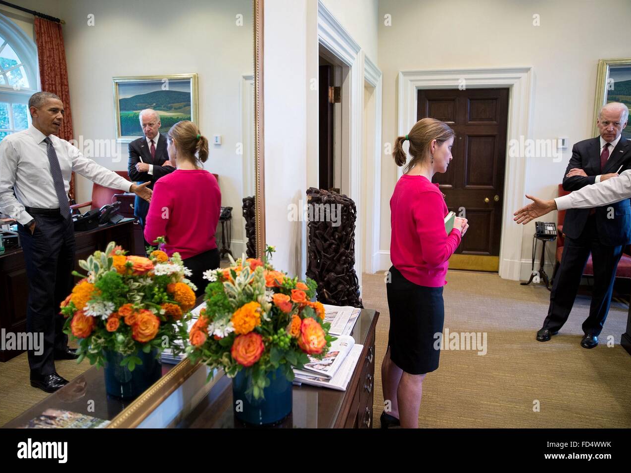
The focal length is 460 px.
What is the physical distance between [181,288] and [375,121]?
4.67 meters

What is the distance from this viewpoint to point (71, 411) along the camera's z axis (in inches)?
40.8

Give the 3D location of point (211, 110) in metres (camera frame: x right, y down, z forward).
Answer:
(-0.33, -0.39, 1.43)

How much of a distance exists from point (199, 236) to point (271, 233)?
92 centimetres

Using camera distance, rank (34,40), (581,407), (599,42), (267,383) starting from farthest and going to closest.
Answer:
(599,42), (581,407), (267,383), (34,40)

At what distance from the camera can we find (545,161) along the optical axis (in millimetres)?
5222

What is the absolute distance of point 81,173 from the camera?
984mm

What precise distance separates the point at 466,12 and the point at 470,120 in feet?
3.92

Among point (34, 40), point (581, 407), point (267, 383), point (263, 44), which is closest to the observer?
point (34, 40)

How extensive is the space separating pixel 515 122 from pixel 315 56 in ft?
10.9

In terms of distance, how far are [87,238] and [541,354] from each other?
3382 millimetres

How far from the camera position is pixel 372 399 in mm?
2071

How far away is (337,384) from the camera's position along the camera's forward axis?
1.41 meters

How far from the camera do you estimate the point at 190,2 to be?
1.35 meters

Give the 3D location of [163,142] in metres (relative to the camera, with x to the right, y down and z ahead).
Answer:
(-0.41, -0.26, 1.25)

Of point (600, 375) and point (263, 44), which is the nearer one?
point (263, 44)

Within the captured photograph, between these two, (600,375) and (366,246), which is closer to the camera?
(600,375)

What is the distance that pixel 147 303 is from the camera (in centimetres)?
108

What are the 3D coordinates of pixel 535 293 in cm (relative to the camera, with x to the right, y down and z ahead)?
(235, 61, 494)

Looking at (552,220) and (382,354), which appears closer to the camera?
(382,354)

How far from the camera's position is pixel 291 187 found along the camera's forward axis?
260cm

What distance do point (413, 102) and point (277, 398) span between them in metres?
5.00

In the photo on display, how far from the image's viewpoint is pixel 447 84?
17.6 ft
